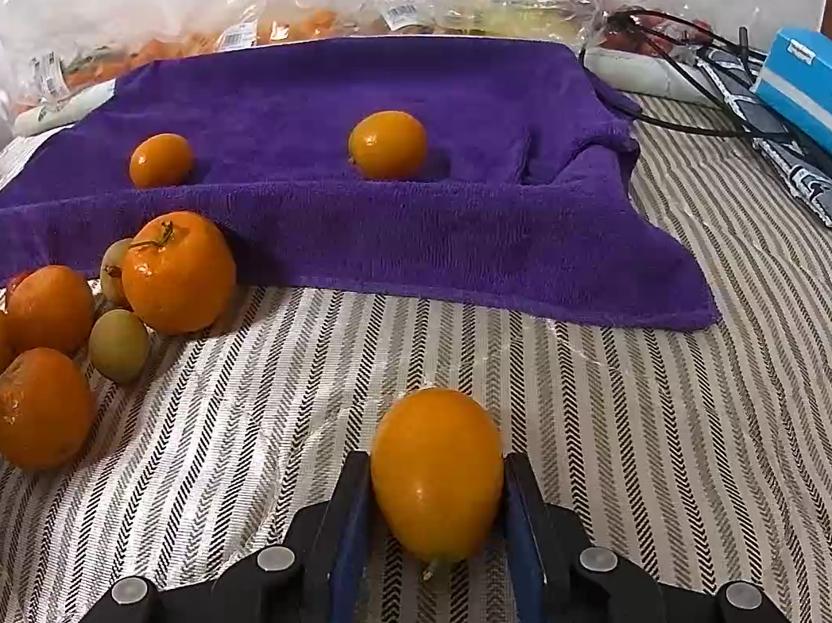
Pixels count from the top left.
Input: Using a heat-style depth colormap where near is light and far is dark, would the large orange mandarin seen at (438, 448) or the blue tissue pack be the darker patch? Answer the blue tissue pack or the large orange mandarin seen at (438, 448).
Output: the blue tissue pack
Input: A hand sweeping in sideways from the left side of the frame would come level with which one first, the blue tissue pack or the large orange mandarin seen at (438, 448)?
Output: the large orange mandarin
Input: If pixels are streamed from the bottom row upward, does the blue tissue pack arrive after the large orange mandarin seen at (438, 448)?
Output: yes
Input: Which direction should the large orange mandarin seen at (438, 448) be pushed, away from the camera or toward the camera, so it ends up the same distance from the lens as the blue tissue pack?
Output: away from the camera
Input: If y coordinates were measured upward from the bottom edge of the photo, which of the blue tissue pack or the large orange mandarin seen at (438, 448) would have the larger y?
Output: the blue tissue pack
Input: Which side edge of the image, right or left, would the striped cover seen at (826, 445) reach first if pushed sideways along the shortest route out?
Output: right
